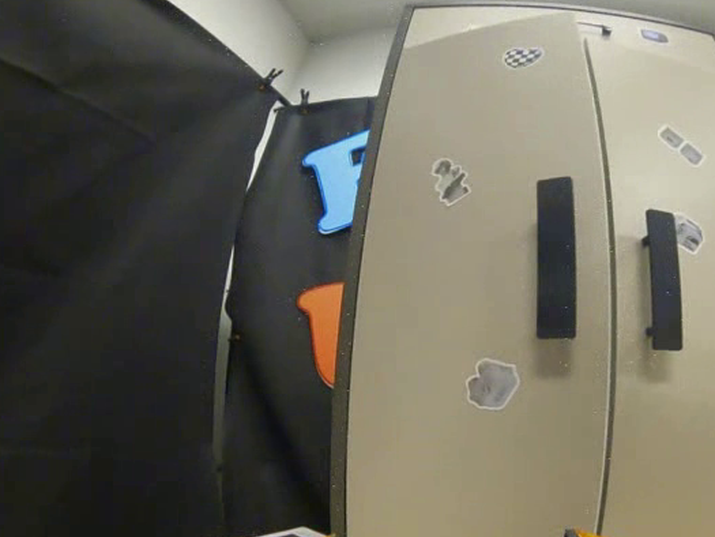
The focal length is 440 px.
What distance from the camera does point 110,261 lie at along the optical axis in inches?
30.41

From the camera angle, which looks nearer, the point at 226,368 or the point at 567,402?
the point at 567,402

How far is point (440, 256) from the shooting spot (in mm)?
386

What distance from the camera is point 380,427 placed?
0.37 m

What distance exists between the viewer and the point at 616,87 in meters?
0.36

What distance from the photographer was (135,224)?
83.4cm

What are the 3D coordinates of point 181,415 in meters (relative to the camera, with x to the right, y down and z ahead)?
(-0.419, 0.349, 0.891)

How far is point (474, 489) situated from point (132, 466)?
29.73 inches

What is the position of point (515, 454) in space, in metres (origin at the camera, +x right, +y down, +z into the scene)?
(0.117, 0.161, 0.288)

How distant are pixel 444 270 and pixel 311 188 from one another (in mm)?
896

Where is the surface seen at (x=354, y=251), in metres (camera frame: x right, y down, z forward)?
(-0.003, -0.020, 0.452)

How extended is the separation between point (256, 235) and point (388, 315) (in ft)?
2.77

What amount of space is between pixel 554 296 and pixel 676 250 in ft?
0.38

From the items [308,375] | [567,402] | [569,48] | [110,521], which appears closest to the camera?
[567,402]

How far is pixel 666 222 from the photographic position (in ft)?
0.96

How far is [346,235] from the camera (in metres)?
1.13

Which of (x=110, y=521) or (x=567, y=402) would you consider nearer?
(x=567, y=402)

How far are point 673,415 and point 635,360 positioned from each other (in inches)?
2.60

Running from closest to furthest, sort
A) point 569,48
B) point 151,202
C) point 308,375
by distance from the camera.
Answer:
1. point 569,48
2. point 151,202
3. point 308,375

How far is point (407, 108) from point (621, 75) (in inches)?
9.61

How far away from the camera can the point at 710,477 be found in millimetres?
237

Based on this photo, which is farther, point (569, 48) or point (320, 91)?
point (320, 91)

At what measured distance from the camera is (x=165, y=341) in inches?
34.79
